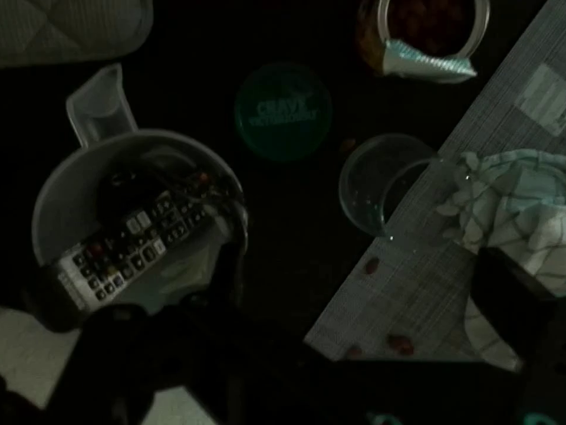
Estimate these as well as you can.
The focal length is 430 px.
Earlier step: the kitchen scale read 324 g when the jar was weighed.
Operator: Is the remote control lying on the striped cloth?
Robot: No, the remote control is inside a pitcher-like container with a handle.
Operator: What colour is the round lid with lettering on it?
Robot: Dark green
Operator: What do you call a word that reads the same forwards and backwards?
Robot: A palindrome
Operator: distance from the green lid seen at <283, 113> to the cup seen at <62, 201>, in centimetres? Roughly is fine. Just the number.
Robot: 19
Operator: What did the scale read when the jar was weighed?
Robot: The scale read 324 g.
Operator: is the point at <9, 332> behind the point at <185, 185> depth-wise
Return a boolean.
Robot: True
Operator: Tell me how far into the scene the cup seen at <62, 201> sits, measured from the camera. Answer in centimetres. Roughly is fine. Just the number.
Robot: 27
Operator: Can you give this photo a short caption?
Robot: A dimly lit tabletop holds a remote control in a pitcher, a green lid, an open jar, a clear glass and a crumpled cloth.
